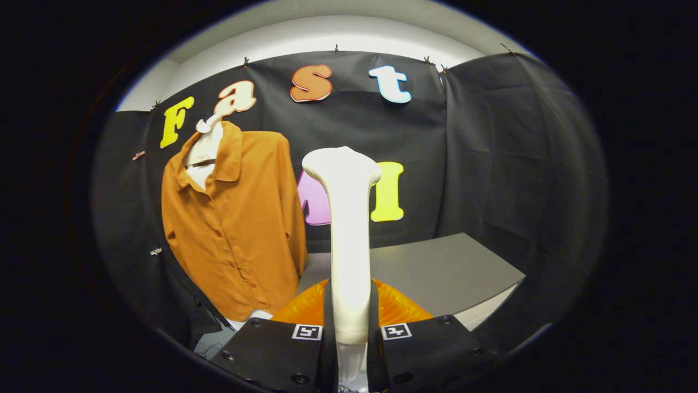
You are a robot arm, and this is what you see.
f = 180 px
[request] Find the difference in distance from the camera, point (302, 267) versus the orange shirt near (240, 229). No need to be exact.
[reply] The gap is 82 millimeters.
[request] Distance of the grey bench near (447, 273) from the lens? No need to be exact.
[reply] It's 362 millimeters away.
[request] What's the depth to the white garment steamer near (349, 229)? No need to be exact.
[reply] Its depth is about 123 millimeters.
